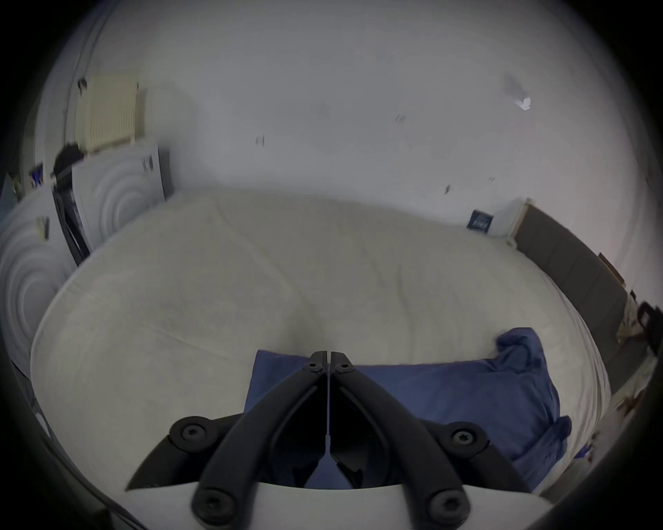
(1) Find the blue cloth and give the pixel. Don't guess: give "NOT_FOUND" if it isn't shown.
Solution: (448, 399)
